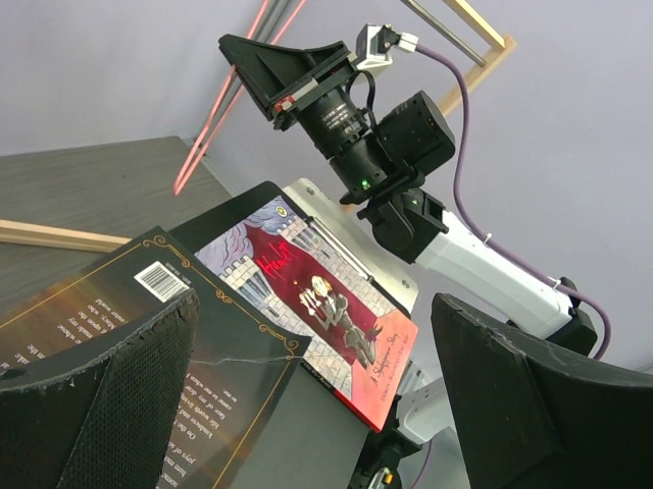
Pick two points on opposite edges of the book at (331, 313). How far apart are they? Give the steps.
Physical span ≈ 19.5 cm
Edges: (240, 221), (398, 382)
Apparent span = √((398 - 240)² + (382 - 221)²) = 226 px
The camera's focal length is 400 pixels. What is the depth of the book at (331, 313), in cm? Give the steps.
Depth = focal length · physical span / apparent span = 400 · 19.5 / 226 = 34.5 cm
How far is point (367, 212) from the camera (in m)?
0.423
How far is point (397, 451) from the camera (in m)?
0.623
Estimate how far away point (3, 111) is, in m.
0.604
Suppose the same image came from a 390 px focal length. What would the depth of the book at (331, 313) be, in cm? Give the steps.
Depth = focal length · physical span / apparent span = 390 · 19.5 / 226 = 33.7 cm
